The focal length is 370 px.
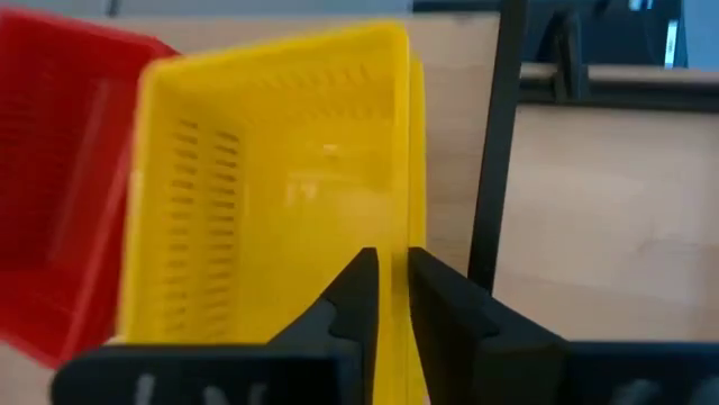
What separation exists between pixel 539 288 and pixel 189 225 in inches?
10.68

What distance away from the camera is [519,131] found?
0.312 metres

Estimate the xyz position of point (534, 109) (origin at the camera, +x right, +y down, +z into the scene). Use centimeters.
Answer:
(15.2, -7.7, 30.9)

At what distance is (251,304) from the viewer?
7.03 inches

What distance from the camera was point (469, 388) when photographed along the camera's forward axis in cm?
6.4

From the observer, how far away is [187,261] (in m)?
0.156

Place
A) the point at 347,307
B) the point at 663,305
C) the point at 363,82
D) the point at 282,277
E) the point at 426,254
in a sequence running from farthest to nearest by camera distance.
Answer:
the point at 663,305 > the point at 282,277 > the point at 363,82 > the point at 426,254 > the point at 347,307

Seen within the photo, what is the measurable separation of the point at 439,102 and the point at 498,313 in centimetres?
29.4

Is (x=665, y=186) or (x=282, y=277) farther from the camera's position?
(x=665, y=186)

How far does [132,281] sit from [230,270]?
0.050 meters

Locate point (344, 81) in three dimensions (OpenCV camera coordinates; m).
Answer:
(-0.005, -0.048, 0.147)

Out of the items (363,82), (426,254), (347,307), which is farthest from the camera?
(363,82)

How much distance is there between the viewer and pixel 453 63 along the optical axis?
33.3 cm

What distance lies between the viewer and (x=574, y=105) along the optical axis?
0.983 feet

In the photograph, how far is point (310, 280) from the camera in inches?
6.71

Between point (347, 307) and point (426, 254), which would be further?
point (426, 254)

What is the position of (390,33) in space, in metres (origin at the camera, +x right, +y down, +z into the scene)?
(0.011, -0.055, 0.119)

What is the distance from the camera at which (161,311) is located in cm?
14.4

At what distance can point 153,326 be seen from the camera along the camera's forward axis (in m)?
0.140

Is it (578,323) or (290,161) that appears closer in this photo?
(290,161)

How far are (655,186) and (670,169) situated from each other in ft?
0.053

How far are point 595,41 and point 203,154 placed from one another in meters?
0.325
